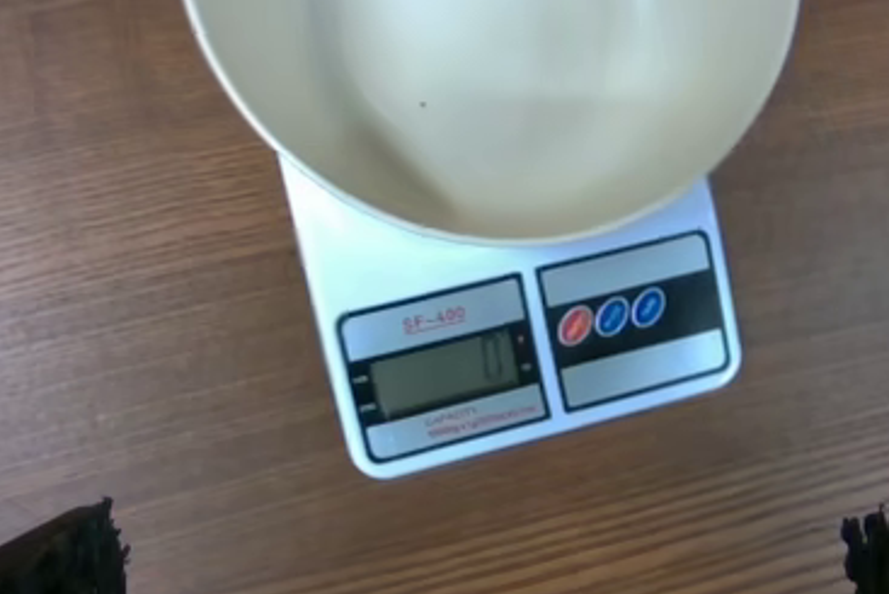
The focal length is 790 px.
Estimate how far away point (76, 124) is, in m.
0.283
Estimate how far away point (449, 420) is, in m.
0.283
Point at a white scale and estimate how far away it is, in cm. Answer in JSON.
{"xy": [500, 345], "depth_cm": 28.6}
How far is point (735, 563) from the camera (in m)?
0.317
